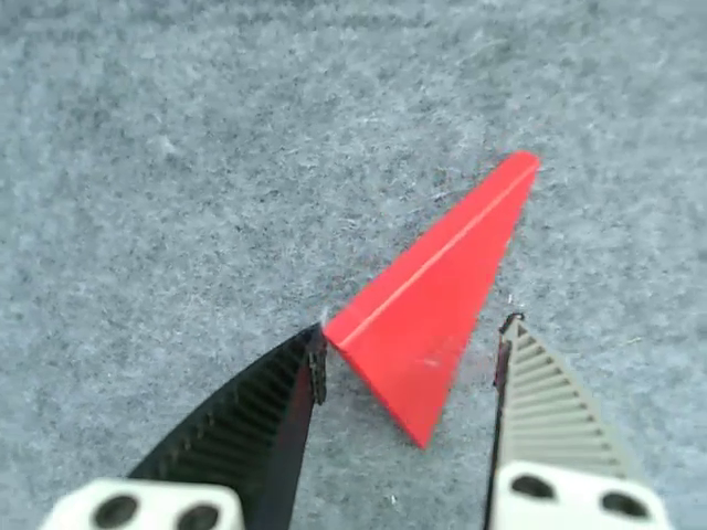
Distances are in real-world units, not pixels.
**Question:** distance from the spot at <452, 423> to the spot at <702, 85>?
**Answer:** 0.115m

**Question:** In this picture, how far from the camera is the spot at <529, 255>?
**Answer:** 0.138m

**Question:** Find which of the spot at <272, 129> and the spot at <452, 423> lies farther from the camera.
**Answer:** the spot at <452, 423>

